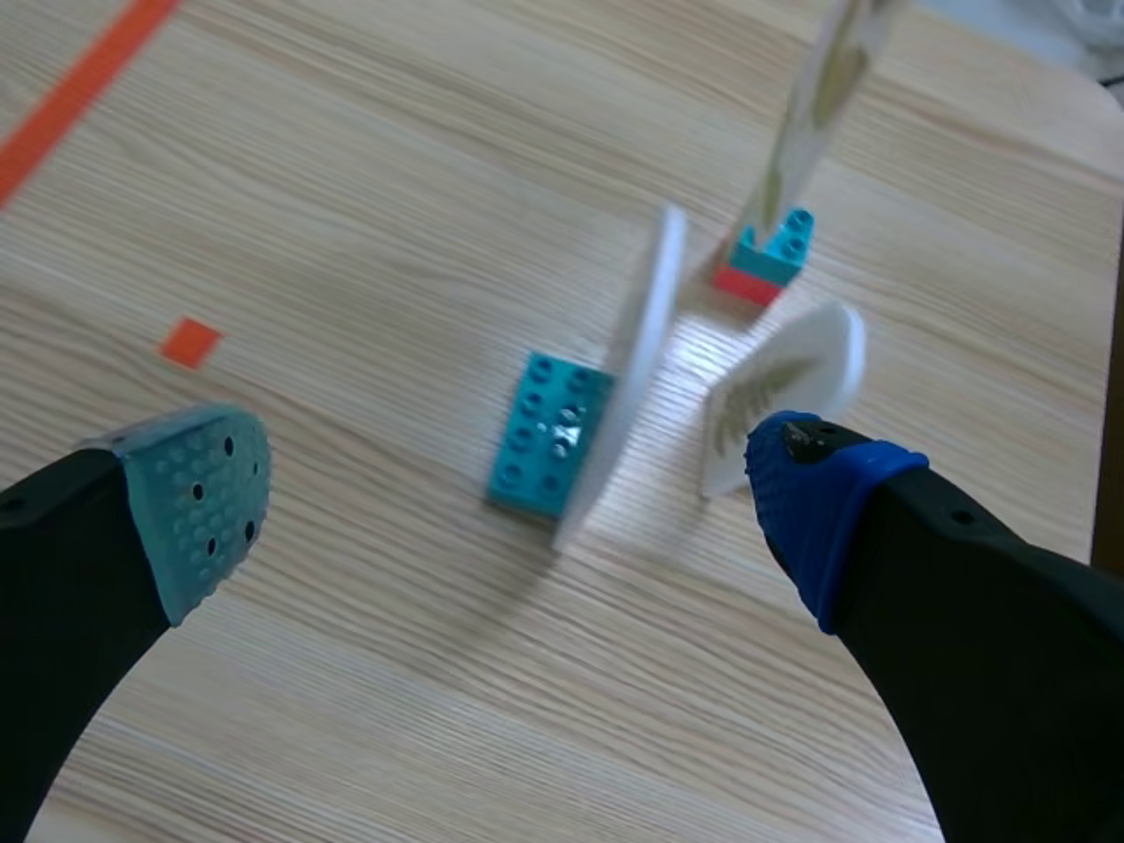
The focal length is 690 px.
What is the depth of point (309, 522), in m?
0.289
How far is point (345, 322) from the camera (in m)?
0.319
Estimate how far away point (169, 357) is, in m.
0.300
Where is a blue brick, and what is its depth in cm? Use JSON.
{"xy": [559, 396], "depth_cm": 30.3}
